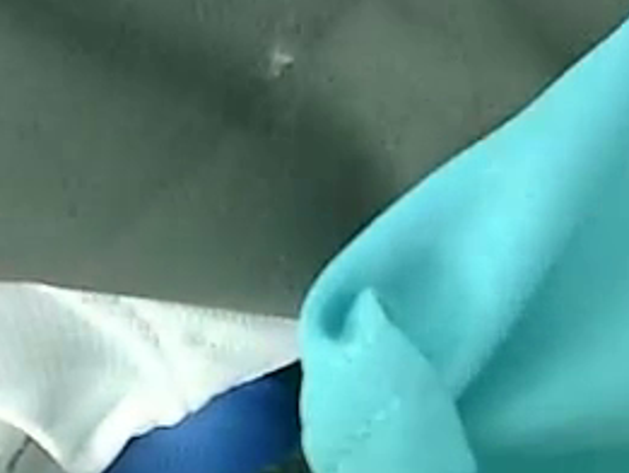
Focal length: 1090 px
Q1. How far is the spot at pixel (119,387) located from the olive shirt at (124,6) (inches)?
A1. approximately 2.1in

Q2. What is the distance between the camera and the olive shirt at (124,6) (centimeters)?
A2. approximately 13.0cm

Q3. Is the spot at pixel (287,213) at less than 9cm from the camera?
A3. no

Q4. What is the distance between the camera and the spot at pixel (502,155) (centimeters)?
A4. approximately 13.5cm

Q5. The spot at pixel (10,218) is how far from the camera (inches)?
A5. approximately 4.9in

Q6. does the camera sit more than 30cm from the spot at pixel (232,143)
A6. no

